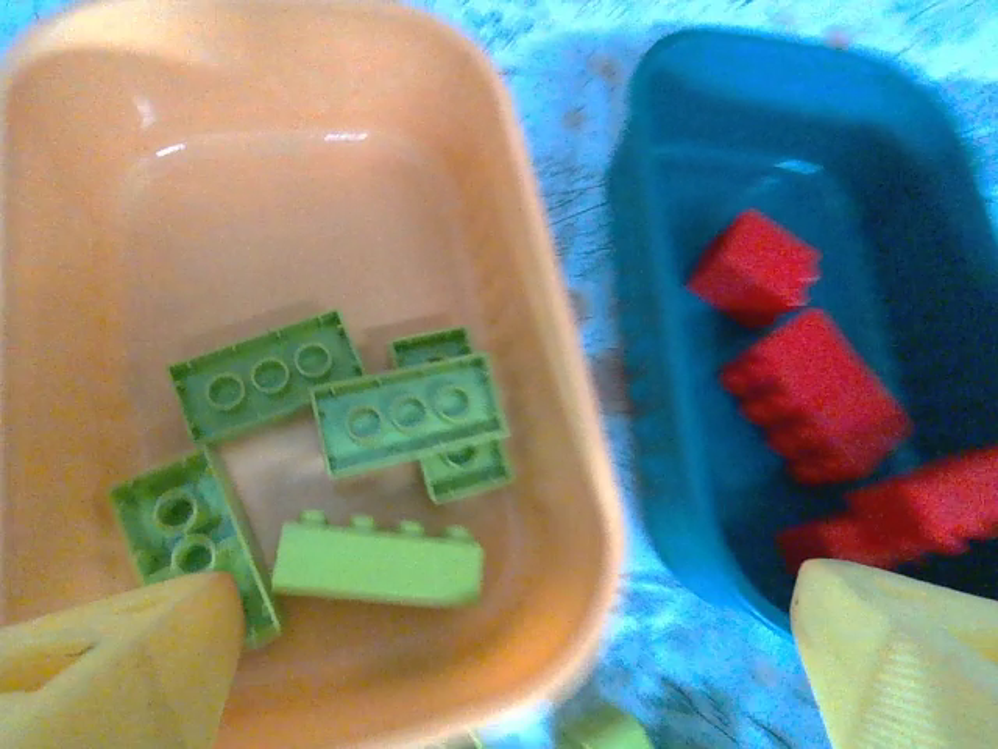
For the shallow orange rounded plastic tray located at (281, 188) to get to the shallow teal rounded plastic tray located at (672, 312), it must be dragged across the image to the right.
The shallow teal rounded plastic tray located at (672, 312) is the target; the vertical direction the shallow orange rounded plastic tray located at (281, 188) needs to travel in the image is down.
